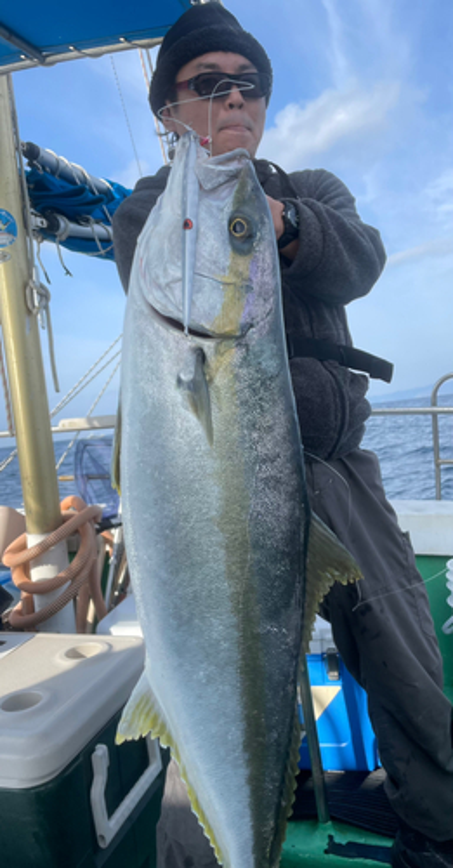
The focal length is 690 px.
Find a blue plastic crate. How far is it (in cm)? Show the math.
Position in the image: (339, 717)
Opposite edges: (325, 653), (353, 769)
Apparent span = sqrt((353 - 325)^2 + (769 - 653)^2) = 119 px
True span ≈ 26.2 cm
Distance = focal length * true span / apparent span = 690 * 26.2 / 119 = 151.9 cm
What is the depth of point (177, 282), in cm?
77.8
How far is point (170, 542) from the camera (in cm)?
76.4
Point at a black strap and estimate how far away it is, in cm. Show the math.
Position in the image: (341, 356)
Opposite edges: (287, 341), (393, 370)
Apparent span = sqrt((393 - 287)^2 + (370 - 341)^2) = 110 px
True span ≈ 17.6 cm
Distance = focal length * true span / apparent span = 690 * 17.6 / 110 = 110.4 cm
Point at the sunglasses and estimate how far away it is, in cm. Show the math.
Position in the image: (226, 84)
Opposite edges: (176, 84), (269, 85)
Apparent span = sqrt((269 - 176)^2 + (85 - 84)^2) = 93 px
True span ≈ 14.3 cm
Distance = focal length * true span / apparent span = 690 * 14.3 / 93 = 106.1 cm
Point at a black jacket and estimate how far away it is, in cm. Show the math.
Position in the image: (304, 292)
Opposite edges: (165, 167), (367, 417)
Apparent span = sqrt((367 - 165)^2 + (417 - 167)^2) = 321 px
True span ≈ 50.1 cm
Distance = focal length * true span / apparent span = 690 * 50.1 / 321 = 107.7 cm
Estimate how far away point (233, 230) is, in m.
0.798
